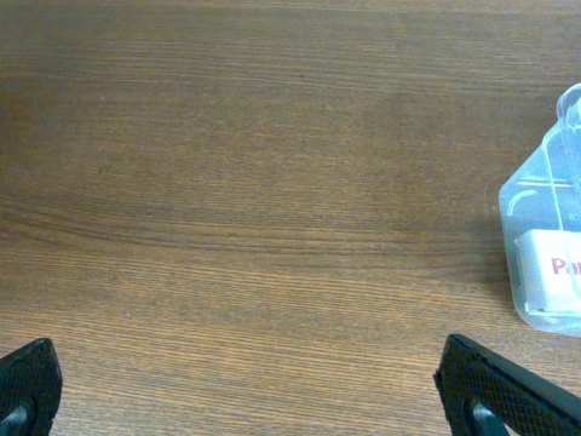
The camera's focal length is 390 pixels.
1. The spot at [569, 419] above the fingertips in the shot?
no
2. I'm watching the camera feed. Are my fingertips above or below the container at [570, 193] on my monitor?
below
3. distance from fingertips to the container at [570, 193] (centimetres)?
23.9
